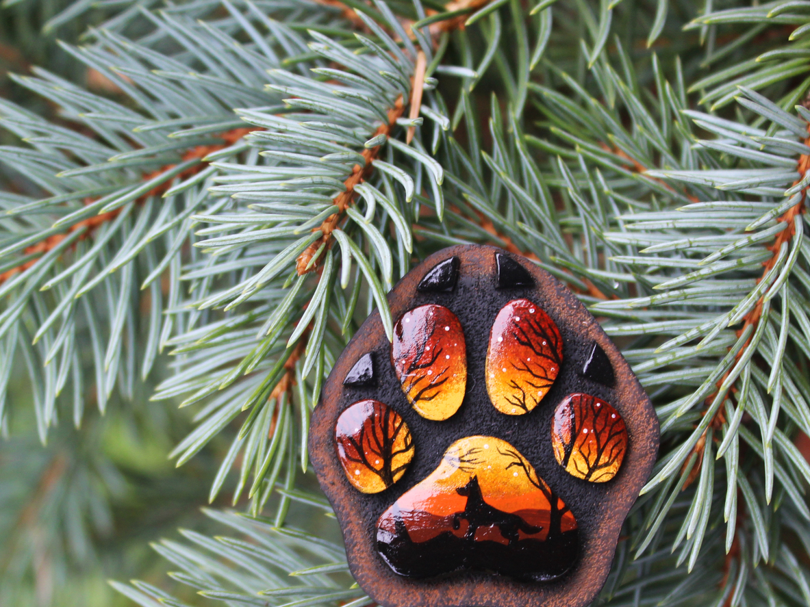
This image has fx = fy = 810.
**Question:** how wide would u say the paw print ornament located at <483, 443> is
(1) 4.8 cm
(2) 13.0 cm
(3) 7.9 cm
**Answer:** (1) 4.8 cm

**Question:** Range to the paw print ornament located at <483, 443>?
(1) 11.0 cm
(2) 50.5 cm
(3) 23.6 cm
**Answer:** (1) 11.0 cm

